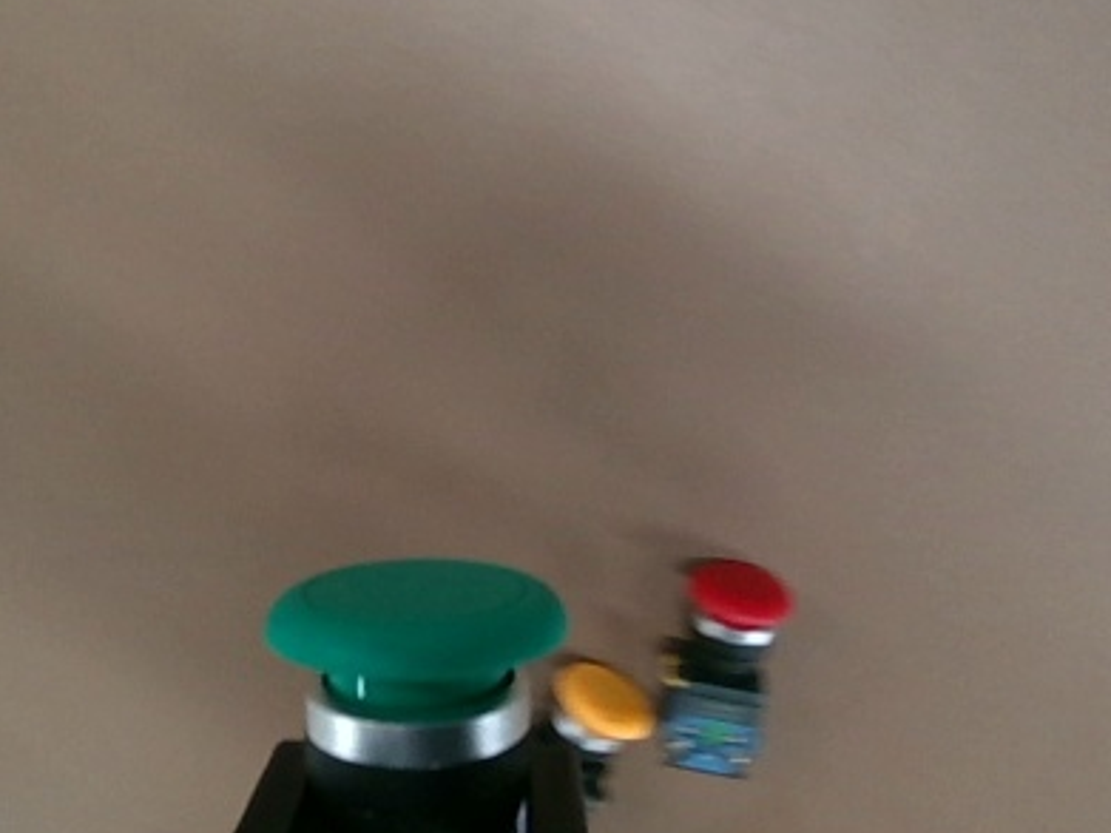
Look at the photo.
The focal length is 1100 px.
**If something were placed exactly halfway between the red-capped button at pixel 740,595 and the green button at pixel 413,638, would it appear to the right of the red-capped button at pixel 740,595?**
no

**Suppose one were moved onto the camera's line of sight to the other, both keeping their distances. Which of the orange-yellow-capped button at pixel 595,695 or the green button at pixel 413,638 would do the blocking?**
the green button

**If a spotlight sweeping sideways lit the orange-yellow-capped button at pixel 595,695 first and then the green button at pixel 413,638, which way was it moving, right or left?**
left

